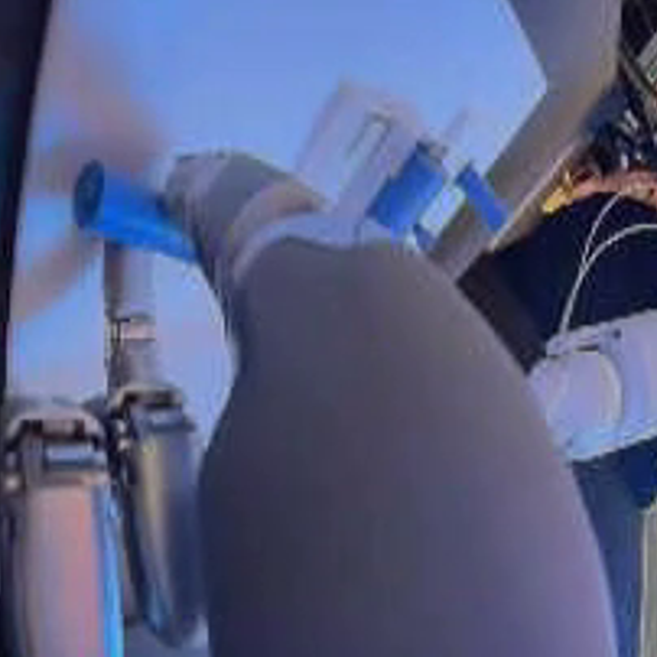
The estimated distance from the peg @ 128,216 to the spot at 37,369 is 0.074m.
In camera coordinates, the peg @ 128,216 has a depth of 0.097m.
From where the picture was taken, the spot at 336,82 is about 0.151m away.
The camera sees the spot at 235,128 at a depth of 0.130m.
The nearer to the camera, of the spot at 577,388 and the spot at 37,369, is the spot at 37,369.
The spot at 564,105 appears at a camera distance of 0.443m.
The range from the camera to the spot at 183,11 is 0.089m.
